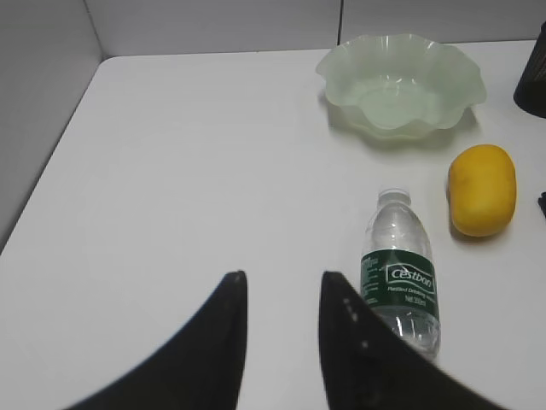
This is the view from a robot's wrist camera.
[request] For my lab report, what is the width of the plate located at x=401, y=80? A rough figure will do.
[reply] The plate located at x=401, y=80 measures 193 mm across.
[request] depth of the plate located at x=401, y=80
A rough figure will do.
[reply] Relative to the camera, the plate located at x=401, y=80 sits at a depth of 613 mm.
[request] So how far away from us is the bottle located at x=401, y=277 in this picture? A rough figure will do.
[reply] The distance between the lens and the bottle located at x=401, y=277 is 338 mm.
